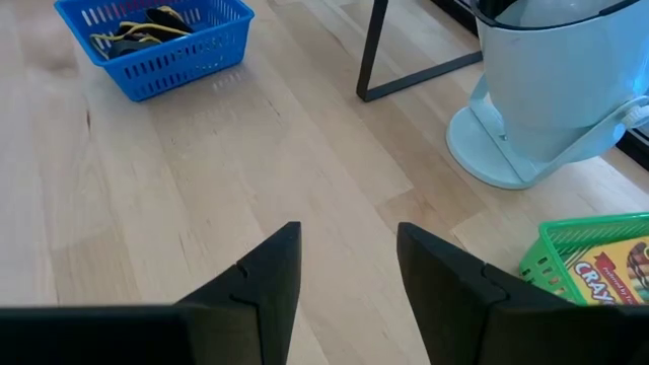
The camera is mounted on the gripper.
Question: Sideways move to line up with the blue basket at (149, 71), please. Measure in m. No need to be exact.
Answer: 0.17 m left to line up with the blue basket at (149, 71).

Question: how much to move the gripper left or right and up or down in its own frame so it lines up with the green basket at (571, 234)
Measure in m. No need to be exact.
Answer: In the gripper frame, pointing the fingers straight at the green basket at (571, 234) calls for a shift of 0.17 m right and 0.06 m down.

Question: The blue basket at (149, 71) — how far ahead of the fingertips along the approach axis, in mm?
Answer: Estimated 221 mm.

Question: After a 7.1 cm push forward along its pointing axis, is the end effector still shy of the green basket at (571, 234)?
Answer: Yes.

